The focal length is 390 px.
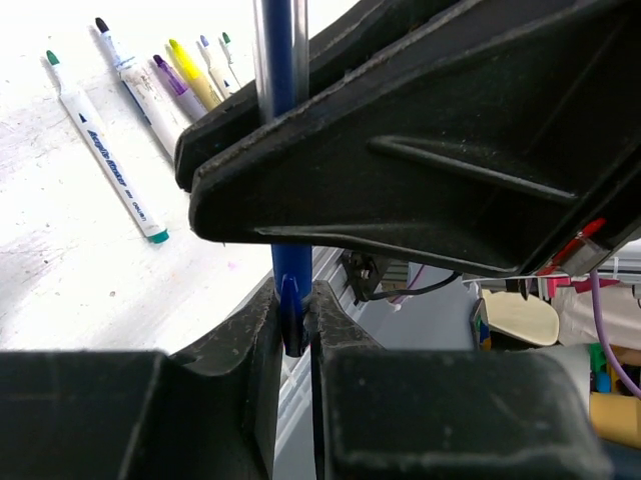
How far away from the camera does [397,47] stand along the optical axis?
66 millimetres

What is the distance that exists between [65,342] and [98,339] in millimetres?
17

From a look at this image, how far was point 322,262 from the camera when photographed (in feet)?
1.288

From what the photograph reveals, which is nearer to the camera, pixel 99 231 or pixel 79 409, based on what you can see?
pixel 79 409

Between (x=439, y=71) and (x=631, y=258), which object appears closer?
(x=439, y=71)

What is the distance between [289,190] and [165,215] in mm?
200

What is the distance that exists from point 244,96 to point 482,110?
0.148 feet

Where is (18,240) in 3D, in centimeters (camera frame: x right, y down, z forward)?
(-14.1, -0.2, 18.6)

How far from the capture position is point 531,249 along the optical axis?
0.093 m

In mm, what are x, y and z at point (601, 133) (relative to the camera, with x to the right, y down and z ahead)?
(57, -22, 77)

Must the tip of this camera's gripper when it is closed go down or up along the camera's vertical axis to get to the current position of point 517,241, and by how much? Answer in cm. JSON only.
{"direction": "up", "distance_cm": 1.7}

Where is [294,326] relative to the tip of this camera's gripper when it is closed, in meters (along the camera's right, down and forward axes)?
(0.000, 0.008, -0.032)

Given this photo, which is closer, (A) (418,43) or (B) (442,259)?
(A) (418,43)

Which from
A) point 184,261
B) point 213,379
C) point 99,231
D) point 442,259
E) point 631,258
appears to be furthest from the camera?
point 631,258

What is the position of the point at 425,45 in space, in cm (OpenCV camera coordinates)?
(1.8, -3.2, 6.3)

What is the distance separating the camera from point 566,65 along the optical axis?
7.2 centimetres

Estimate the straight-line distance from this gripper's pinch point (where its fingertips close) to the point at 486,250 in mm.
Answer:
73

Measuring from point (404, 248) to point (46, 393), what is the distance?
0.072m

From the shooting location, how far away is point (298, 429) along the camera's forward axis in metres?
0.358

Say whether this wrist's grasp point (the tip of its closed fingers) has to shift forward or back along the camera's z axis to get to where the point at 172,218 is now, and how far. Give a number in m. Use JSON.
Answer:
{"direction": "forward", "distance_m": 0.104}

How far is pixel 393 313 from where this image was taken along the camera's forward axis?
52.0cm

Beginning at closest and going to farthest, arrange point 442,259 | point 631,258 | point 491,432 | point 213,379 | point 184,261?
point 491,432 → point 213,379 → point 442,259 → point 184,261 → point 631,258

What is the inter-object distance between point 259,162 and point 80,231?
0.184 metres

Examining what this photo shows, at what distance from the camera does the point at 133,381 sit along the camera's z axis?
41 mm

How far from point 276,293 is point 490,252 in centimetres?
5.7

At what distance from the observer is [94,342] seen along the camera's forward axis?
0.702 feet

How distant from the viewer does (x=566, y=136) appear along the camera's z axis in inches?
3.22
